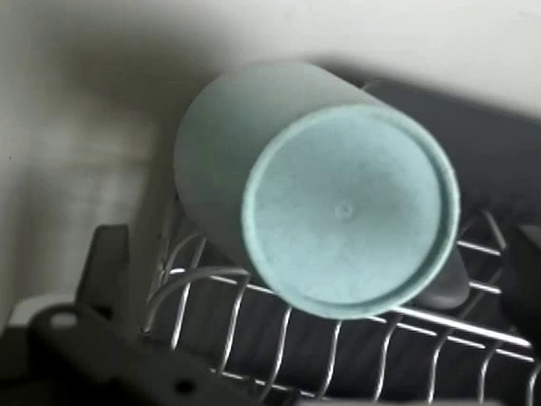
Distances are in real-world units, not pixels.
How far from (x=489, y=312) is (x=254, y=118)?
10.66 inches

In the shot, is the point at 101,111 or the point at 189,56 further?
the point at 101,111

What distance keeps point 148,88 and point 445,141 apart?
0.160m

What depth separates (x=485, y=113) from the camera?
36.8 centimetres

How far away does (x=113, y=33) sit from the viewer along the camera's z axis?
0.356 meters

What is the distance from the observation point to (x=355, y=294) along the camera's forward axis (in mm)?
179

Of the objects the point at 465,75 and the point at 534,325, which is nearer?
the point at 534,325

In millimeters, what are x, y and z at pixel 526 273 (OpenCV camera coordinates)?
(54, 15, 158)

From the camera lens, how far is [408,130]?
176 millimetres

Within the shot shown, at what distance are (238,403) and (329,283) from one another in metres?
0.089

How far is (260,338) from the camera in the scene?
44.3cm

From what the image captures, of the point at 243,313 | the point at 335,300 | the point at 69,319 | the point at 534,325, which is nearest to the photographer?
the point at 69,319

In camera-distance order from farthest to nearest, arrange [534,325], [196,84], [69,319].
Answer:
1. [196,84]
2. [534,325]
3. [69,319]

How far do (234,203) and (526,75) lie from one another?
0.244 meters

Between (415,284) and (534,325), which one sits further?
(415,284)

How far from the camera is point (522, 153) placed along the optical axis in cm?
37.9

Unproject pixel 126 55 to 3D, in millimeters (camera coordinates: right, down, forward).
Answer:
(-77, -79, 365)

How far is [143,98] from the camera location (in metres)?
0.384

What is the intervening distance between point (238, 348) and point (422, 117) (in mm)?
188

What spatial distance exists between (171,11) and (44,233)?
19.5 centimetres

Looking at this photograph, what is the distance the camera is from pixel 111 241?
0.144 m

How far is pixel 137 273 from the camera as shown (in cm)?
48.6

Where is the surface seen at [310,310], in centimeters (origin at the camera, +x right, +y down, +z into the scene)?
(0.9, 2.6, 17.6)
